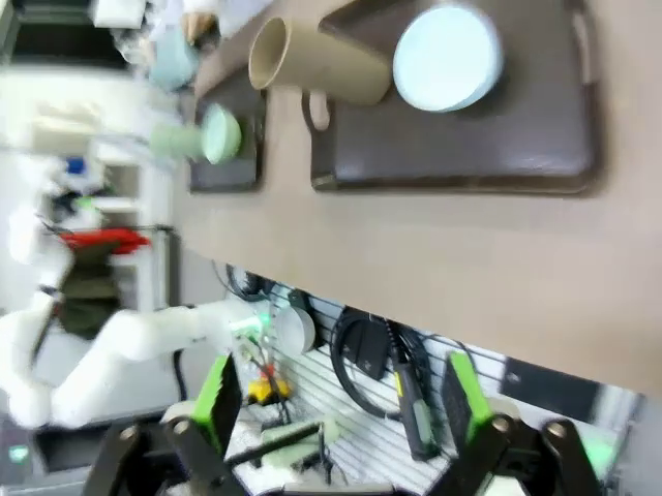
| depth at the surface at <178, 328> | 86.7 cm. |
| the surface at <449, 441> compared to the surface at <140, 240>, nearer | The surface at <449, 441>. |
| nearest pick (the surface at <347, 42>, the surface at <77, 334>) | The surface at <347, 42>. |
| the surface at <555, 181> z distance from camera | 29.8 cm. |
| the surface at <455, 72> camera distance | 31.0 cm. |
